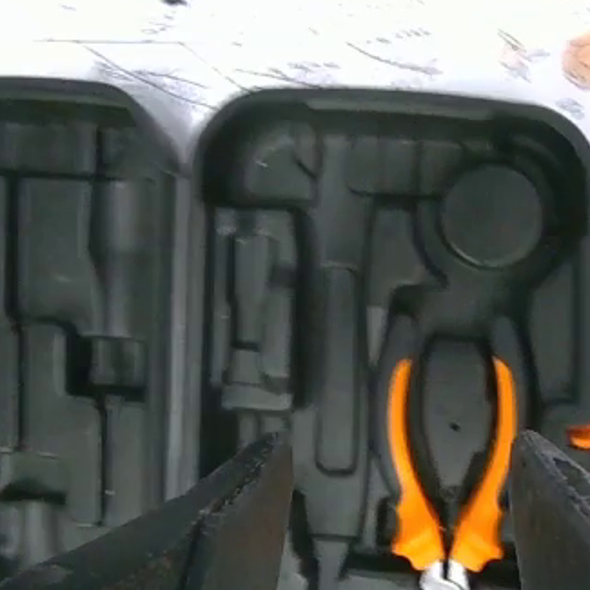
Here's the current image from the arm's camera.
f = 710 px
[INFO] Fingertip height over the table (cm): 13.0
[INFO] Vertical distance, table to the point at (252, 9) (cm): 0.0
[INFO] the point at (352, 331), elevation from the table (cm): 1.5
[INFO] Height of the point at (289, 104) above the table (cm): 1.9
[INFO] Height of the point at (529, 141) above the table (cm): 2.3
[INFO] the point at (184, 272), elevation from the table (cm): 3.0
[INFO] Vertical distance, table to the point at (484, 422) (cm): 2.1
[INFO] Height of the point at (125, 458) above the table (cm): 2.6
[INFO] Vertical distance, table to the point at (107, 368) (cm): 2.0
